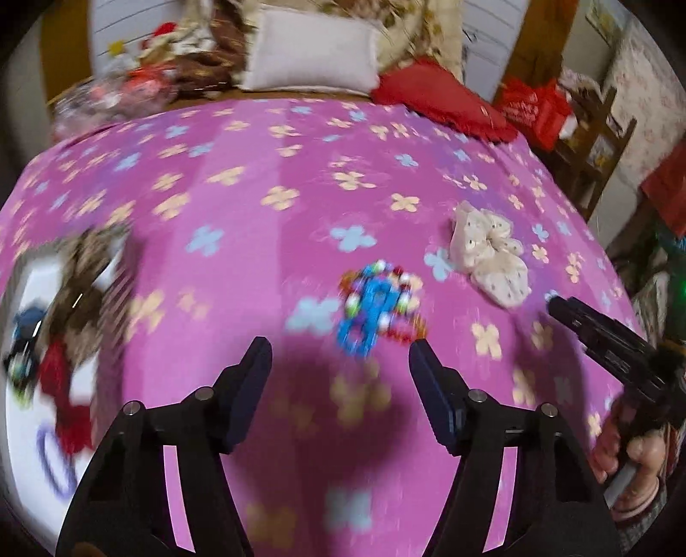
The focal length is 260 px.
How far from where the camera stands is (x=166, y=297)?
19.4 centimetres

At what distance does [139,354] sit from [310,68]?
2.550 feet

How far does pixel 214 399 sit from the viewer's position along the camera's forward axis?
7.0cm

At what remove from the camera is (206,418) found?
6.3cm

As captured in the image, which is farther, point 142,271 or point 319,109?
point 319,109

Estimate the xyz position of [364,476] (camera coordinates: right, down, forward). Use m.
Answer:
(0.017, 0.135, 0.144)

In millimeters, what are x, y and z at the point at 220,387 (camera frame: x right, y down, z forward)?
(-39, 35, 76)

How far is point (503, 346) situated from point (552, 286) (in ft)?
0.514

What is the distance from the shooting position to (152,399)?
14.6 centimetres

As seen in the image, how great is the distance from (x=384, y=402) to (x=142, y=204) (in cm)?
33.7

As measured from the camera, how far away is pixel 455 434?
0.061 m

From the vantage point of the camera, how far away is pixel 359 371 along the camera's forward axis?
18.8 centimetres

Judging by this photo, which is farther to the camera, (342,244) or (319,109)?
(319,109)

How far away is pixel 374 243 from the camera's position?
26.1 cm

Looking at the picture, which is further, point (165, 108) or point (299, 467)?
point (165, 108)

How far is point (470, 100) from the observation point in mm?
512

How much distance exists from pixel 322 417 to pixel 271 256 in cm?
14.4

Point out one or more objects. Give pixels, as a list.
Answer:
- beaded bracelets (377,306)
